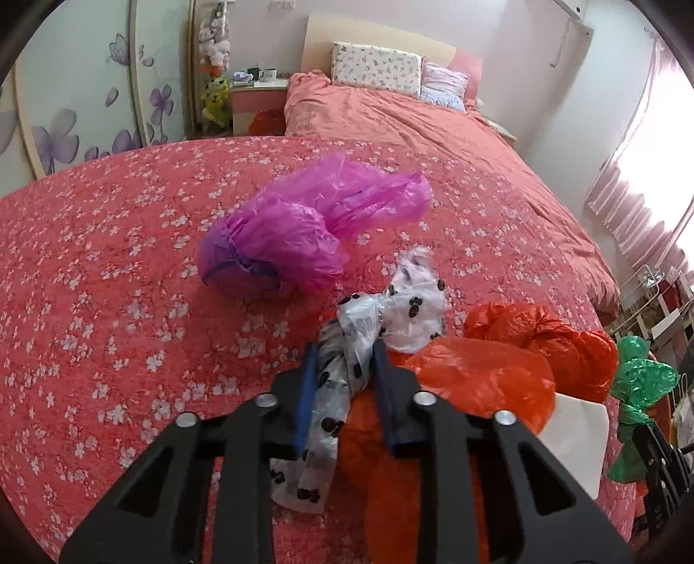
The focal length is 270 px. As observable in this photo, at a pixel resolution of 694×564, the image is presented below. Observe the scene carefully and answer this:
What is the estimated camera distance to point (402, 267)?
0.472ft

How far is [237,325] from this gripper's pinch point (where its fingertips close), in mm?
61

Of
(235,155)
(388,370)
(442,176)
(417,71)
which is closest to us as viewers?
(388,370)

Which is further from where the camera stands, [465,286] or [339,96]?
[339,96]

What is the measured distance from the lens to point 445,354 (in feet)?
0.347

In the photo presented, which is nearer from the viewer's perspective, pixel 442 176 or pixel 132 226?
pixel 132 226

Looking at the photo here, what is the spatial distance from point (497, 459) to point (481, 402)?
1.17 inches

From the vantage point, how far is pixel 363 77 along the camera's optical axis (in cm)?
144.4

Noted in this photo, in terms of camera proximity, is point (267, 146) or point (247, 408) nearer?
point (247, 408)

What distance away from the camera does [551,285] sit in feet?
0.701

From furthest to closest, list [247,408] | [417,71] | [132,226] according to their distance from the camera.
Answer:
1. [417,71]
2. [132,226]
3. [247,408]

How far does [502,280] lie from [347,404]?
0.175 m

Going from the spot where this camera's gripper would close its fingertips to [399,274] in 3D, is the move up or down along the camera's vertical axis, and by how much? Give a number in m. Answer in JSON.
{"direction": "up", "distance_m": 0.040}

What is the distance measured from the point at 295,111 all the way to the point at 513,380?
1434 mm

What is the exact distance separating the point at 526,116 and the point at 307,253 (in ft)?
10.478

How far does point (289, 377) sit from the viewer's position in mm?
90

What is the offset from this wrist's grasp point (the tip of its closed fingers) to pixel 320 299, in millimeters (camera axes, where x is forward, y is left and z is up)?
(27, 14, 26)

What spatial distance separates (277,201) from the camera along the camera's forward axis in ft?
0.389

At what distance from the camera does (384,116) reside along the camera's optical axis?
1193 millimetres

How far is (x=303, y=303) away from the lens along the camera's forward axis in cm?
15.4

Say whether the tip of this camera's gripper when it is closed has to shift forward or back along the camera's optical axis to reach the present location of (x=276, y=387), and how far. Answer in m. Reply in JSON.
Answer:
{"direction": "back", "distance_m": 0.046}

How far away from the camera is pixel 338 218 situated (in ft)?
0.430

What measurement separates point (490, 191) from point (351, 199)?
0.265 m

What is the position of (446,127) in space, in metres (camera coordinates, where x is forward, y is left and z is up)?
(1.292, -0.591, 0.918)

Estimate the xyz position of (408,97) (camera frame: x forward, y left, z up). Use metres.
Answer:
(1.532, -0.447, 1.326)

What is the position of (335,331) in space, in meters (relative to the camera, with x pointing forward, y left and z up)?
(0.115, 0.004, -0.021)

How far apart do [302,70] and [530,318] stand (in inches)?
84.19
